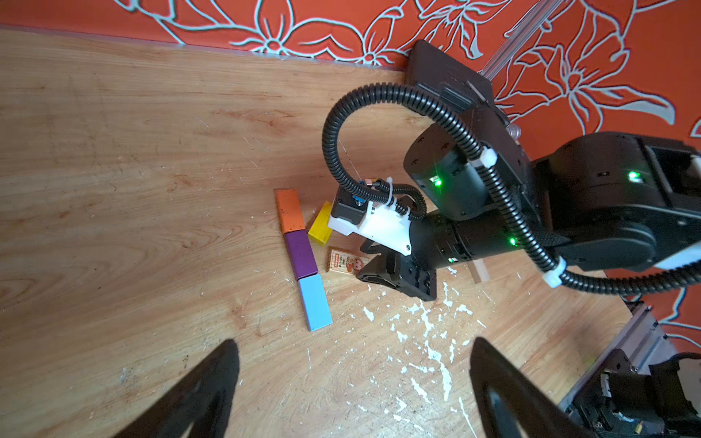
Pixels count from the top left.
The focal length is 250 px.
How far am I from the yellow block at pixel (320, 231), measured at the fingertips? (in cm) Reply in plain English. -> That's about 26.2 cm.
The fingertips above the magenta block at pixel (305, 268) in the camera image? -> No.
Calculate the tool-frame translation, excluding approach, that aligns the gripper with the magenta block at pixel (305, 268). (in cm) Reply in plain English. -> The in-plane displacement from the gripper axis to the magenta block at pixel (305, 268) amounts to 6.5 cm left and 12.0 cm down.
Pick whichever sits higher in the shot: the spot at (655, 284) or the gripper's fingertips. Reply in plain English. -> The spot at (655, 284) is higher in the shot.
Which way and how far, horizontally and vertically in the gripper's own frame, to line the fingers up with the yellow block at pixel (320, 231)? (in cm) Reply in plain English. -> The sideways and vertical offset from the gripper's axis to the yellow block at pixel (320, 231) is 5.0 cm left and 9.5 cm down.
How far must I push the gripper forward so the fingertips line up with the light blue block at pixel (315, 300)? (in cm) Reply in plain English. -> Roughly 16.7 cm ahead of the tips.
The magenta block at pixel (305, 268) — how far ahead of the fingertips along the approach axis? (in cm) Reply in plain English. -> Approx. 19.3 cm.
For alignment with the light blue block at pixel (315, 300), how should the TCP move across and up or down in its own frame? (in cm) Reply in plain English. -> The in-plane displacement from the gripper axis to the light blue block at pixel (315, 300) amounts to 5.0 cm left and 14.5 cm down.
